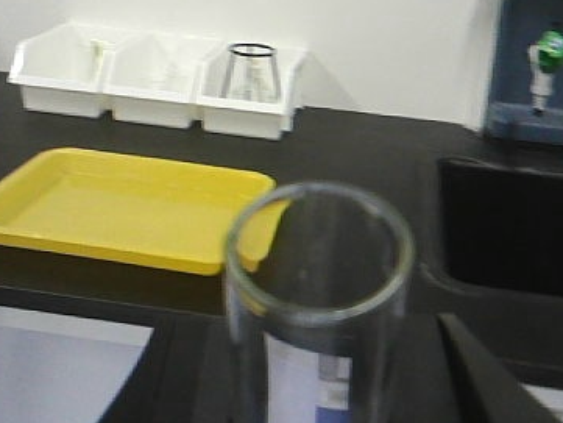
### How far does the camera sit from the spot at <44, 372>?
54.5 inches

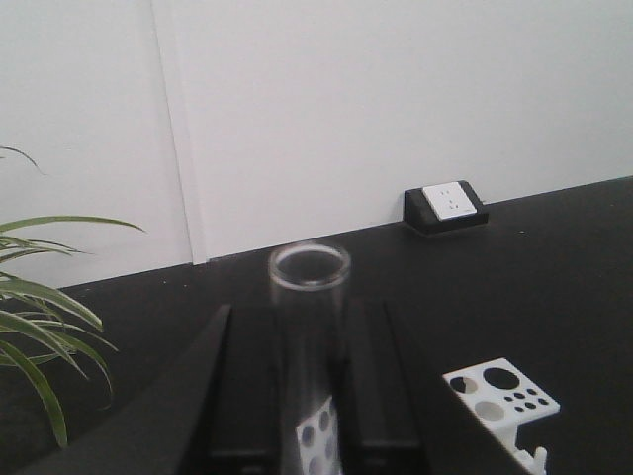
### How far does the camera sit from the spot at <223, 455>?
2.9 inches

